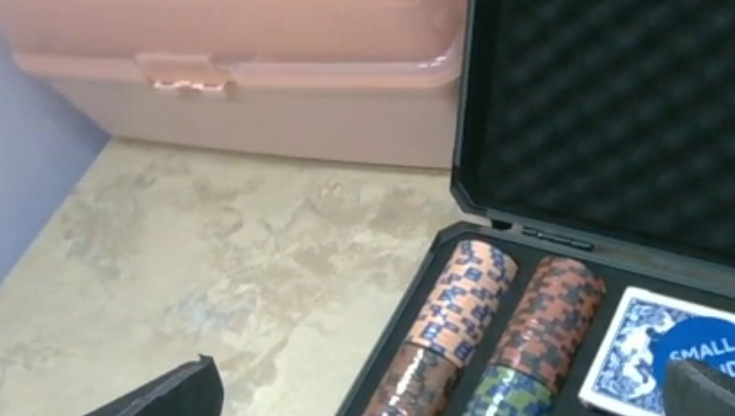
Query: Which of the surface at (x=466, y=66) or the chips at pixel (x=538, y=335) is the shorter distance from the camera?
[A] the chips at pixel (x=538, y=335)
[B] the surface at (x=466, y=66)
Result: [A] the chips at pixel (x=538, y=335)
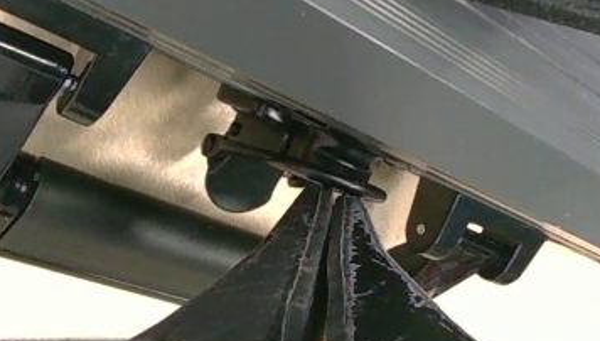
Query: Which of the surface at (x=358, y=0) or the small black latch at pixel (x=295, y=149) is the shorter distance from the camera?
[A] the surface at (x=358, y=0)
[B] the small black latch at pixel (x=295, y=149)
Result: [A] the surface at (x=358, y=0)
